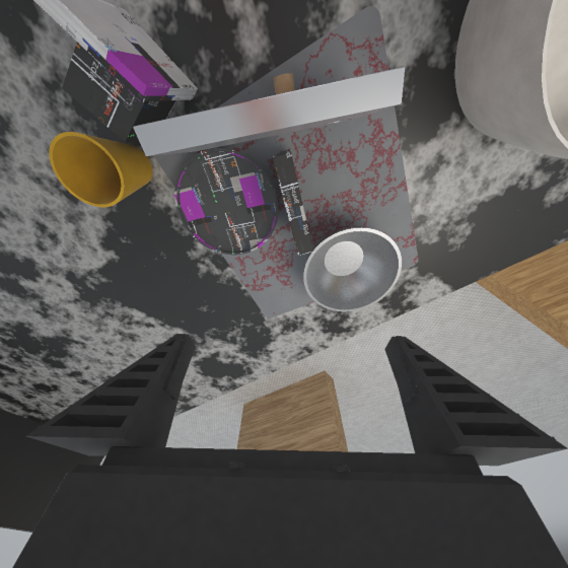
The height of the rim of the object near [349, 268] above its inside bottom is 0.051 metres.
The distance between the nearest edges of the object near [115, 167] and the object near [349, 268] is 0.232 metres.
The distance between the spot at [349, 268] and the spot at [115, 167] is 0.375 metres.
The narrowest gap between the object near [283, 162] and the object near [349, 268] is 0.011 metres.
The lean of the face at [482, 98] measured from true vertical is 10 degrees.
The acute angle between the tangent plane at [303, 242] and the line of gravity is 90 degrees.
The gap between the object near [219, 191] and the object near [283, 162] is 0.012 metres.
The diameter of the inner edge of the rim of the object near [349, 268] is 0.136 metres.
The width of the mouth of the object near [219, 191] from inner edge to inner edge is 0.141 metres.
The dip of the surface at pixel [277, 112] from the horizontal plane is 0 degrees.
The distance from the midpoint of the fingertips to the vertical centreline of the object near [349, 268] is 0.126 metres.
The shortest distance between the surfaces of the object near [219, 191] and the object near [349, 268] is 0.066 metres.
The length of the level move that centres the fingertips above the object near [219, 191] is 0.085 metres.
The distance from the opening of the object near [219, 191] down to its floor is 0.011 metres.
